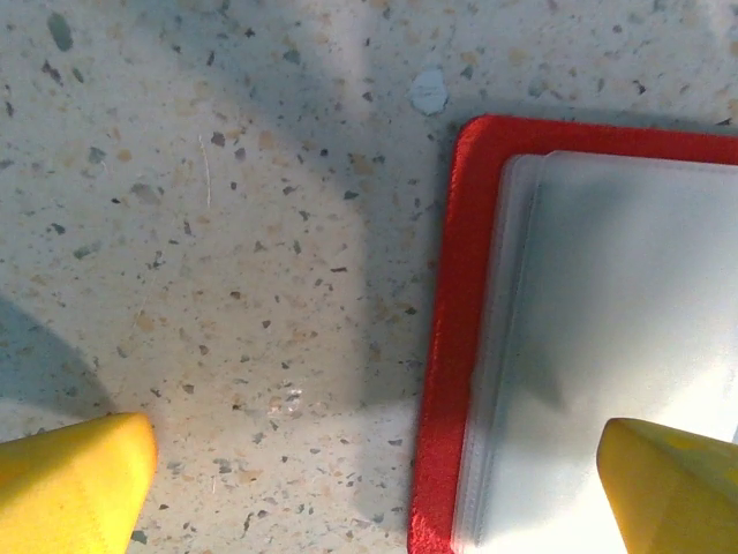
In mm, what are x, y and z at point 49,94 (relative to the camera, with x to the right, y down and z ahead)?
(-55, -31, 76)

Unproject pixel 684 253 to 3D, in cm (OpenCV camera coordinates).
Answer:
(6.3, -0.5, 8.9)

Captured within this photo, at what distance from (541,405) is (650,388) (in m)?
0.025

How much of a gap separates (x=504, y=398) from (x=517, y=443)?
0.47 inches

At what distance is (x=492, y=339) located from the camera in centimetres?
9.2

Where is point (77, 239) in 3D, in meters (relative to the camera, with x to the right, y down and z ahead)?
(-0.055, -0.007, 0.084)

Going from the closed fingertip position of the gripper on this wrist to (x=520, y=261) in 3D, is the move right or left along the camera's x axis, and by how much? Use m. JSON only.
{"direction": "right", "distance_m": 0.028}

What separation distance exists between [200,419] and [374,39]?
84mm

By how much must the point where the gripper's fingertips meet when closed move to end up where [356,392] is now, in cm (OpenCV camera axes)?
(-0.4, -0.8, 0.7)

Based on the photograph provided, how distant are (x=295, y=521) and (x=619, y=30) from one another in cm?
12.7

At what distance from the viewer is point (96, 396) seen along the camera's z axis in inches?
3.65

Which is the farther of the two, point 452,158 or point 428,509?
point 428,509

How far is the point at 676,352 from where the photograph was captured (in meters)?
0.095

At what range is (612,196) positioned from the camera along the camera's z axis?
8.5 cm

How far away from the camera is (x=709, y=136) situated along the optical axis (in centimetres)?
9.1

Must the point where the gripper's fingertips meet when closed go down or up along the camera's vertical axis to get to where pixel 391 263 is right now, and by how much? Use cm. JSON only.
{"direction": "up", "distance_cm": 3.7}

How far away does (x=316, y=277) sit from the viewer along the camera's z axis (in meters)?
0.091

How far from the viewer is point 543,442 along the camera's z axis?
9.9cm

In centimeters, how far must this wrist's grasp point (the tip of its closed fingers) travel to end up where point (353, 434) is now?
1.1

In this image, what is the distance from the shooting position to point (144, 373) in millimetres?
93

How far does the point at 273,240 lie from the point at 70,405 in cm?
5.5

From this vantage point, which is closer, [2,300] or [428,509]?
[2,300]

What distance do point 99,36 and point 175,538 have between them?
0.350ft

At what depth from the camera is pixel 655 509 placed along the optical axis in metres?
0.077
